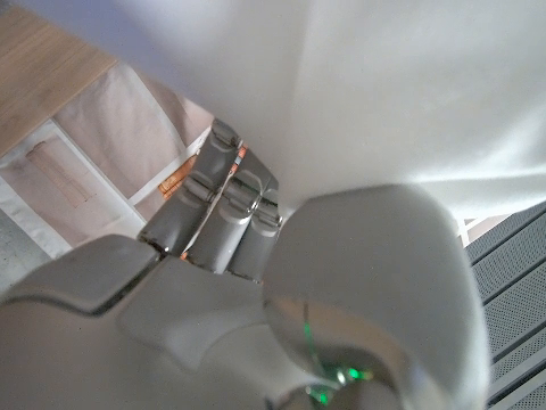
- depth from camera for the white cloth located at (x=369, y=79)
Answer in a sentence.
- I'd estimate 6.5 cm.
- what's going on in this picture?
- a grey robot hand with jointed fingers is up against a big piece of white fabric, with pale panels and a wood-look surface behind it.
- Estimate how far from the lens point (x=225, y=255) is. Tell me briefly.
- Maybe 10.1 cm.
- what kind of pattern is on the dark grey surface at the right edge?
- it has rows of tiny dots or holes split up by diagonal lines.
